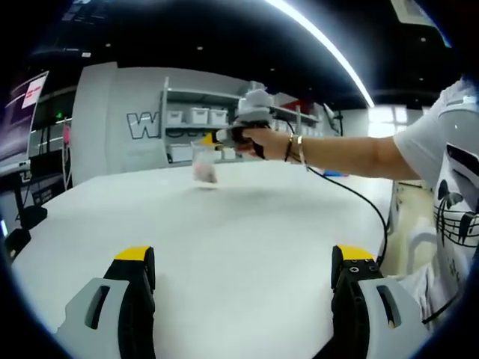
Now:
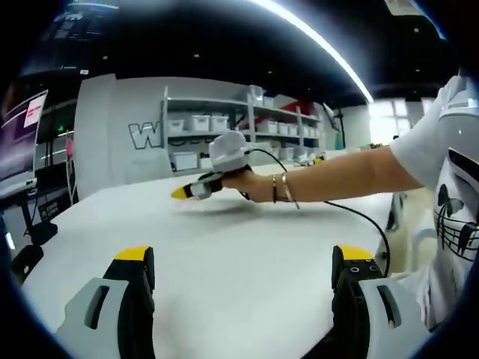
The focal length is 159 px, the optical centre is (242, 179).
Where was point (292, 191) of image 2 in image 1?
moved
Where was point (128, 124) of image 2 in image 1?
[126, 113]
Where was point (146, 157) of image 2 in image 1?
[143, 147]
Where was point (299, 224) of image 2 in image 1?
[298, 217]
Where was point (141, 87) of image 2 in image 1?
[141, 77]
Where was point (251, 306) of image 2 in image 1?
[249, 302]
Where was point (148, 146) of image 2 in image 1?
[145, 137]
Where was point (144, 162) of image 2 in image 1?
[140, 152]
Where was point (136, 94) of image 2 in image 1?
[136, 84]
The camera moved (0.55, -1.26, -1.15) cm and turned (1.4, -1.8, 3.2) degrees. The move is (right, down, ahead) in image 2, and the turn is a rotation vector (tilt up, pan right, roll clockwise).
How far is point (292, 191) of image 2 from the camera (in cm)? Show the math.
In image 1: it moved, so can't triangulate
Estimated depth: about 28.1 cm
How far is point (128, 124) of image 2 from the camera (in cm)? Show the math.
In image 1: (126, 113)
Lens distortion: too large to triangulate
Estimated depth: about 209.8 cm
